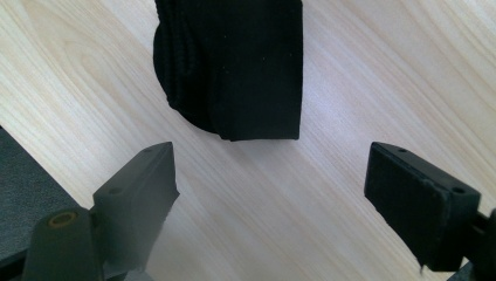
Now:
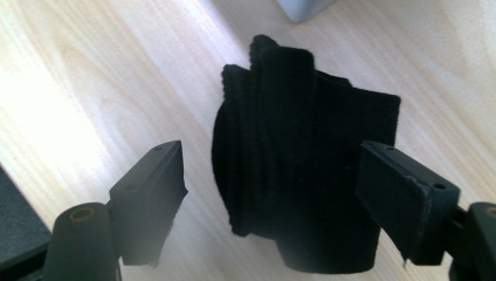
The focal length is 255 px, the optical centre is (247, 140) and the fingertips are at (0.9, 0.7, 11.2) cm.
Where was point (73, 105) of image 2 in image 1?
[40, 50]
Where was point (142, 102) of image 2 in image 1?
[98, 39]
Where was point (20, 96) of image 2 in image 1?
out of view
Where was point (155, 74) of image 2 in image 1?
[106, 14]
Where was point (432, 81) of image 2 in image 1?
out of view
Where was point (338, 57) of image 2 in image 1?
out of view
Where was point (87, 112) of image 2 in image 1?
[53, 55]
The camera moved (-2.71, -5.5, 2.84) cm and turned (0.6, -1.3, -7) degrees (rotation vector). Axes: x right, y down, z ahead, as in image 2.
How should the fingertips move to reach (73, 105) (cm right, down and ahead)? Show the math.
Same point in image 1: (40, 50)
Lens distortion: small
With the camera's turn undone = (40, 50) rotated by (-0.6, 1.3, 7) degrees = (62, 31)
Shift in y = 31 − 105 = -74 px
Pixels from centre = 31 − 140 = -109 px
Depth = (focal length × move down − pixels from centre × move ahead) / shift = (255 × (-5.5) − (-109) × 2.84) / (-74) = (-1402.5 − (-309.56)) / (-74) = -1092.94 / (-74) = 14.8 cm
Right of the camera ≈ -10.3 cm
Down from the camera ≈ -2.0 cm
From the fingertips = (right, down, depth) − fingertips = (-10.3, -2.0, 14.8) − (0.9, 0.7, 11.2) = (-11.2, -2.7, 3.6) cm
If I closed now, would that point be between the fingertips? no
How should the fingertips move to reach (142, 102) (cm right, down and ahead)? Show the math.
Same point in image 1: (98, 39)
Lens distortion: small
With the camera's turn undone = (98, 39) rotated by (-0.6, 1.3, 7) degrees = (119, 27)
Shift in y = 27 − 102 = -75 px
Pixels from centre = 27 − 140 = -113 px
Depth = (focal length × move down − pixels from centre × move ahead) / shift = (255 × (-5.5) − (-113) × 2.84) / (-75) = (-1402.5 − (-320.92)) / (-75) = -1081.58 / (-75) = 14.4 cm
Right of the camera = (x − centre x) × depth / focal length = (142 − 247) × 14.4 / 255 = -5.9 cm
Down from the camera = (y − centre y) × depth / focal length = (102 − 140) × 14.4 / 255 = -2.1 cm
From the fingertips = (right, down, depth) − fingertips = (-5.9, -2.1, 14.4) − (0.9, 0.7, 11.2) = (-6.8, -2.8, 3.2) cm
If I closed now, would that point be between the fingertips? no
